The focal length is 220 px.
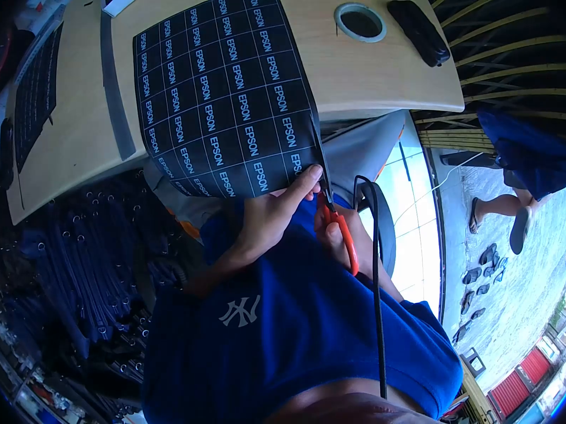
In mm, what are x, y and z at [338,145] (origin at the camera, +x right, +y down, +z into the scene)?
(125, -149, 465)

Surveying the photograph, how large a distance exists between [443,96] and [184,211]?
0.571 metres

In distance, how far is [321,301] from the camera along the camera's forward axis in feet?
0.752

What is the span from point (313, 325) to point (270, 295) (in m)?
0.060

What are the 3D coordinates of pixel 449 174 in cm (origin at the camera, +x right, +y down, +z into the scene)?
(96.7, -22.0, 97.3)

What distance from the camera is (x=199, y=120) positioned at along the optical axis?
0.706ft

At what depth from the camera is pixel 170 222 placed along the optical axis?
781 mm

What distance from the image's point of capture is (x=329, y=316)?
0.204 meters

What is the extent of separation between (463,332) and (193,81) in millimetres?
2668

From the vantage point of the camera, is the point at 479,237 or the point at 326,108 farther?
the point at 479,237

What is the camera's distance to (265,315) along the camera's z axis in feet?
0.654

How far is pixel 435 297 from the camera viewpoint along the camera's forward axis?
3.931 ft

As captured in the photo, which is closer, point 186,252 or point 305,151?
point 305,151

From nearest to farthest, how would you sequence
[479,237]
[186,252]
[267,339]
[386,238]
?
[267,339], [386,238], [186,252], [479,237]

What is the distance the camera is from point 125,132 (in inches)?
8.64

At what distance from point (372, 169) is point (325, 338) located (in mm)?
414

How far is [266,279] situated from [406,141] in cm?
102.4

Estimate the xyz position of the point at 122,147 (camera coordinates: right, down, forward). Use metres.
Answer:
(-0.218, -0.087, 0.225)

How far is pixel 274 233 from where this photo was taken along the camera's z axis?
24.2 cm

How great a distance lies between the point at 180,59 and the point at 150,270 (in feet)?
2.306

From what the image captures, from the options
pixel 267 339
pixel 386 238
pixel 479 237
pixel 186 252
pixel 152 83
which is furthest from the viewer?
pixel 479 237

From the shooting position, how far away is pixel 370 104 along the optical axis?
216mm

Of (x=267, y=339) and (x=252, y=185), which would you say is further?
(x=252, y=185)
